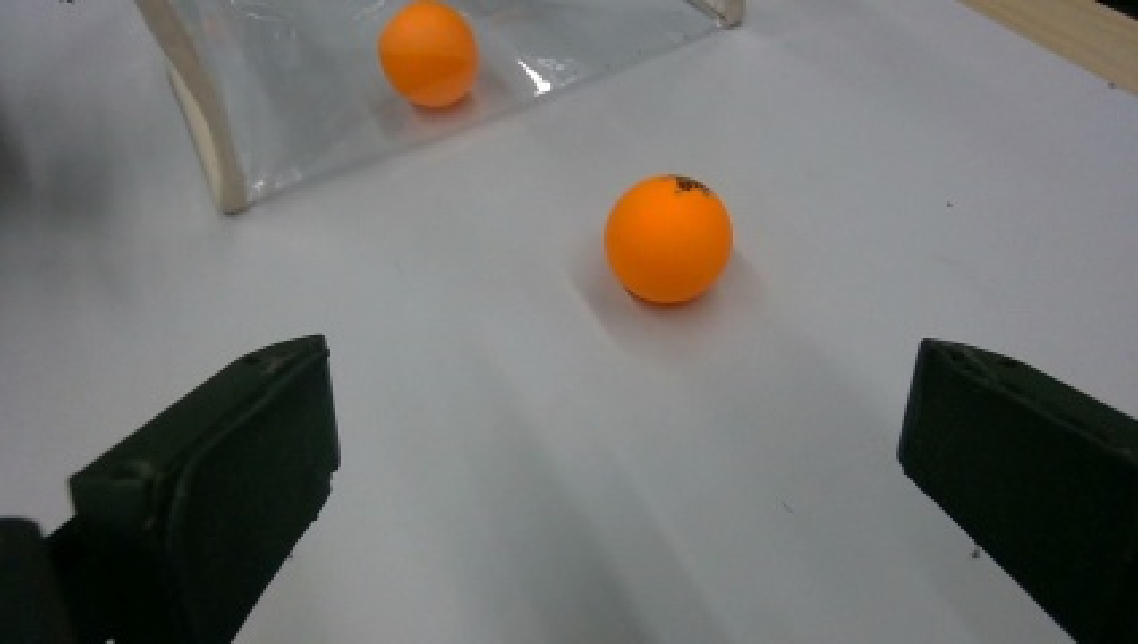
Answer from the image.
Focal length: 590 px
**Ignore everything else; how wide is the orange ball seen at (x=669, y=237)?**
3.7 cm

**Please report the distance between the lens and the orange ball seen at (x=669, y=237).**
16.8 cm

